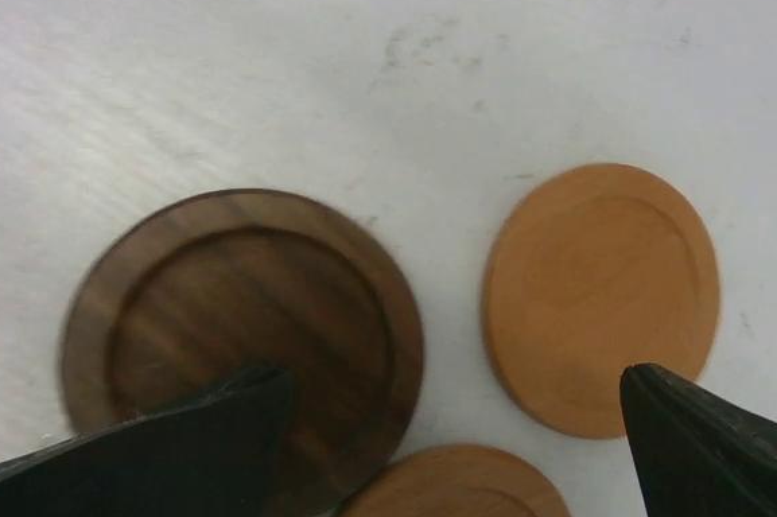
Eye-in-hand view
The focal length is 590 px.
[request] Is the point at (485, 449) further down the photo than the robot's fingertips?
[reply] yes
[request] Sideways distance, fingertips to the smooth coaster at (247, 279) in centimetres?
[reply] 5.2 centimetres to the left
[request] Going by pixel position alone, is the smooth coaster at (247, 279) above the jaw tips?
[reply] yes
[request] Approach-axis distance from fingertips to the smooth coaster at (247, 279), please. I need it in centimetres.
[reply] 1.9 centimetres
